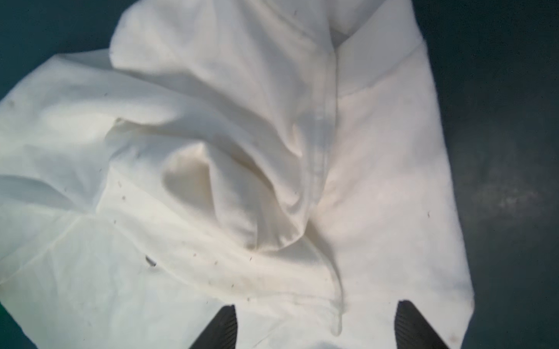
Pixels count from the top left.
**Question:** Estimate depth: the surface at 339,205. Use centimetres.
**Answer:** Roughly 15.3 centimetres.

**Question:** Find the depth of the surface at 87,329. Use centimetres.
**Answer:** Its depth is about 35.2 centimetres.

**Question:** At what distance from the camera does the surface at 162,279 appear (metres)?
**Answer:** Somewhere near 0.251 metres.

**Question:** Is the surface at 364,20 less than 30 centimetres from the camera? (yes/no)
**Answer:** yes

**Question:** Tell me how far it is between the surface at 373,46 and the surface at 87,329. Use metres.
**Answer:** They're about 0.439 metres apart.

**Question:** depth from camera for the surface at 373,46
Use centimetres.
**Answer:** 11.9 centimetres from the camera.

